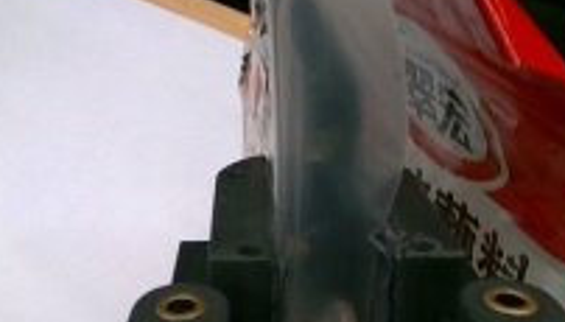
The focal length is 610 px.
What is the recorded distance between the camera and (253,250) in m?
0.082

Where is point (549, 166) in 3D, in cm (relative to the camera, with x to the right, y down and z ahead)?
(7.5, 0.2, 17.4)

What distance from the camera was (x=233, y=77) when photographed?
0.519 m

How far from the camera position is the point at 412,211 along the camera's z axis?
0.089m

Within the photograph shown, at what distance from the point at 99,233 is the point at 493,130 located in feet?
0.848

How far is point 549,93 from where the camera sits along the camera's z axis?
0.154 metres

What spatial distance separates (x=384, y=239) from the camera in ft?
0.270

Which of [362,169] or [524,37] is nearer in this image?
[362,169]

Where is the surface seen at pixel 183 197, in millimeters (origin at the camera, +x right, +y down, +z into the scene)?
(-65, 24, 398)

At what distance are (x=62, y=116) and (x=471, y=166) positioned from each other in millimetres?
349

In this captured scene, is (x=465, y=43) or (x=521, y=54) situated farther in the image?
(x=465, y=43)

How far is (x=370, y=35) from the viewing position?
0.073m

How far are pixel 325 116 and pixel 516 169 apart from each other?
133 mm

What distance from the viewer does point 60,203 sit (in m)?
0.391

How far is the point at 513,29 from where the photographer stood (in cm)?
15.0

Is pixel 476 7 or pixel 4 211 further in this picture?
pixel 4 211

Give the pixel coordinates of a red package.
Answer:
[493,124]
